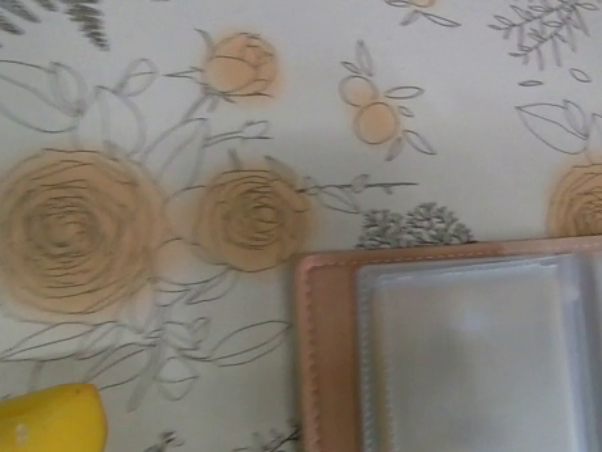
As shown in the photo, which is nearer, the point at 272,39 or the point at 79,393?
the point at 79,393

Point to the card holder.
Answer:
(328,400)

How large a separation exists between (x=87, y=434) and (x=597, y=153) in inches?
6.09

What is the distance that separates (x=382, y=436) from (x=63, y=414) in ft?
0.26

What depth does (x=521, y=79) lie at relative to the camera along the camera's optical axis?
0.15 metres

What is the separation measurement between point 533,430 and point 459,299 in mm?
42

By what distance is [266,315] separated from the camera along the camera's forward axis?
129 millimetres

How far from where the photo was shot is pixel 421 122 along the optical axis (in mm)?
142

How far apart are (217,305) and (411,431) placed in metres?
0.06

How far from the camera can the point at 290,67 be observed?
13.6 cm

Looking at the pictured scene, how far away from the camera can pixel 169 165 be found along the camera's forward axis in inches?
5.06

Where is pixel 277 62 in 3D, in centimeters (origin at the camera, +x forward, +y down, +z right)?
(13.6, -4.3, -0.6)

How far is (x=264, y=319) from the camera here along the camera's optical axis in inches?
5.09

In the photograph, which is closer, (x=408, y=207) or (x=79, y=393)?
(x=79, y=393)

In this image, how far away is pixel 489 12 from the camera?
0.15 m

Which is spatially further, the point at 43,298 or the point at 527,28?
the point at 527,28

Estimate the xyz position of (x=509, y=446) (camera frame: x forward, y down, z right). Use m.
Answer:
(0.137, 0.061, 0.058)

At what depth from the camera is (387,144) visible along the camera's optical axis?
13.9 cm
